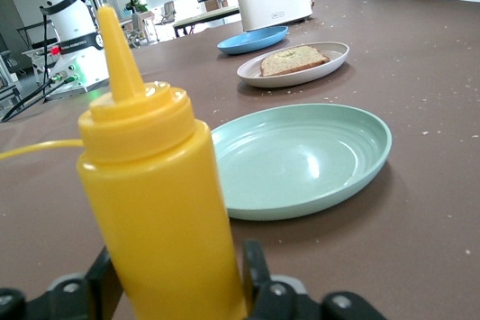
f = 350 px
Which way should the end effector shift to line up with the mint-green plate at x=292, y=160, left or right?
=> right
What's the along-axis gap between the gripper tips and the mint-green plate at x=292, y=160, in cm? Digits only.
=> 18.1
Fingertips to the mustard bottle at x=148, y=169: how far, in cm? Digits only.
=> 8.4
